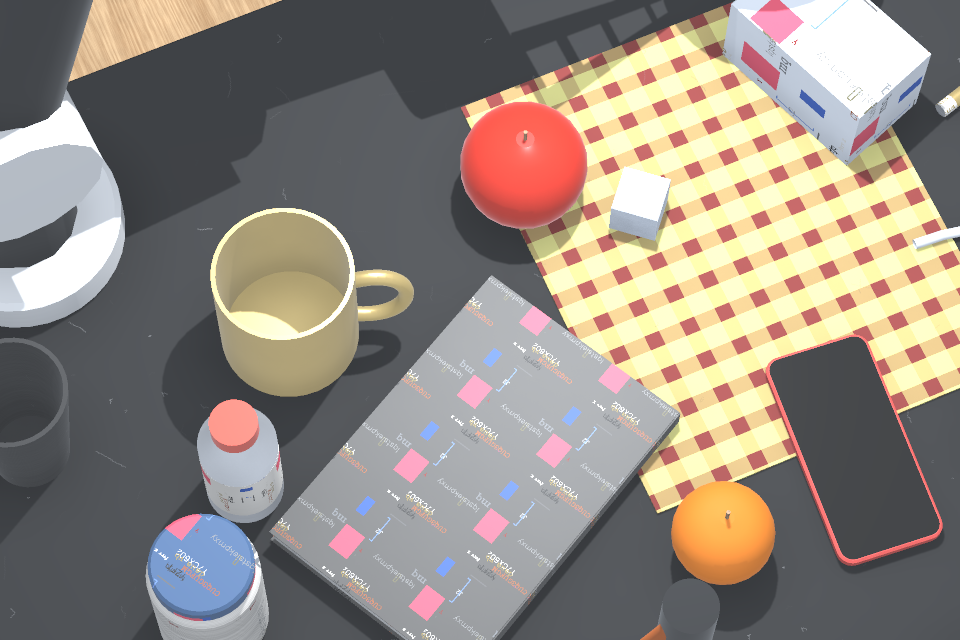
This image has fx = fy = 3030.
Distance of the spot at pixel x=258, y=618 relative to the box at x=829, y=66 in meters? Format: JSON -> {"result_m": 0.52}
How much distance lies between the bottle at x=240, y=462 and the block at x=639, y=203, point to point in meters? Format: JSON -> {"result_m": 0.33}
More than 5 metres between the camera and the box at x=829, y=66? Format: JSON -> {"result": false}
